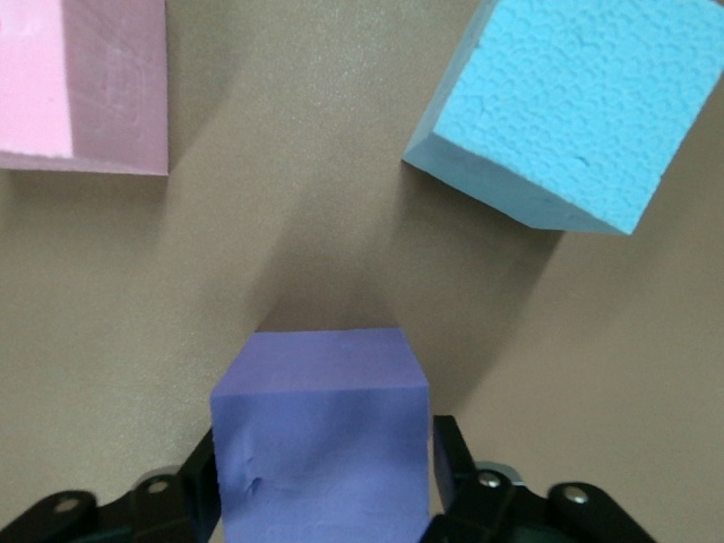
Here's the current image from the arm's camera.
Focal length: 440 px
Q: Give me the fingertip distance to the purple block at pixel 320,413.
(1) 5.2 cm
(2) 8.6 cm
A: 1
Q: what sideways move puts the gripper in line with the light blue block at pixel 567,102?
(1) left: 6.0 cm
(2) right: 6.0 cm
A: 2
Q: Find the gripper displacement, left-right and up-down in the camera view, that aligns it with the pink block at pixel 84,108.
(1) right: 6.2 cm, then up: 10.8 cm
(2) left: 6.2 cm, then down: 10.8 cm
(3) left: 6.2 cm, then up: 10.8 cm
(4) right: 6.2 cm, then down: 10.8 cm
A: 3
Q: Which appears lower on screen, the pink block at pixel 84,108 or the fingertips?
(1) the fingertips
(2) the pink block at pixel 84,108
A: 1
